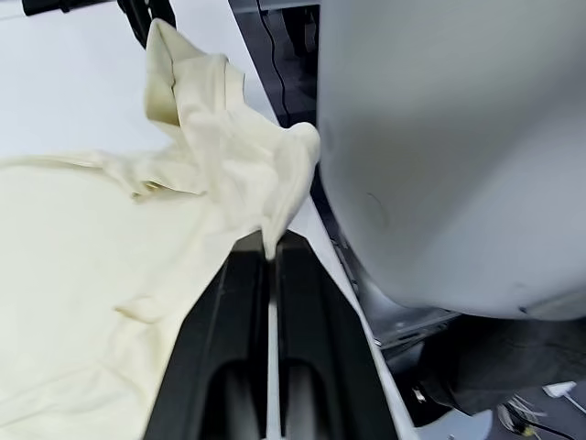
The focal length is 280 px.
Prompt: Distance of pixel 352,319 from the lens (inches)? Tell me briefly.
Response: The distance between the lens and pixel 352,319 is 2.4 inches.

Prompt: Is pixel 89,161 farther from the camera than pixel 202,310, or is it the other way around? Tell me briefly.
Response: Of pixel 89,161 and pixel 202,310, the one sitting further away is pixel 89,161.

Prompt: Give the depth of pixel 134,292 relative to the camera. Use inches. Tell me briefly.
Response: The camera sees pixel 134,292 at a depth of 8.8 inches.

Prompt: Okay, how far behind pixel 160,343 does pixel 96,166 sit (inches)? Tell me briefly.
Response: The front-to-back separation from pixel 160,343 back to pixel 96,166 is 4.1 inches.

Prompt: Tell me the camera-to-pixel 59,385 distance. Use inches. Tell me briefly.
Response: The depth of pixel 59,385 is 7.6 inches.

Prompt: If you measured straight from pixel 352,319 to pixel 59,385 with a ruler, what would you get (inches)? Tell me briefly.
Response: A straight line from pixel 352,319 to pixel 59,385 would be 9.4 inches long.

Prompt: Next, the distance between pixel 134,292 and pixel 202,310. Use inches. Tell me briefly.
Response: Measured point to point, pixel 134,292 and pixel 202,310 are 7.7 inches apart.

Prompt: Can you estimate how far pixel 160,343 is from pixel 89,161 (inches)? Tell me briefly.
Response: Taking depth into account, pixel 89,161 and pixel 160,343 are 8.8 inches apart.

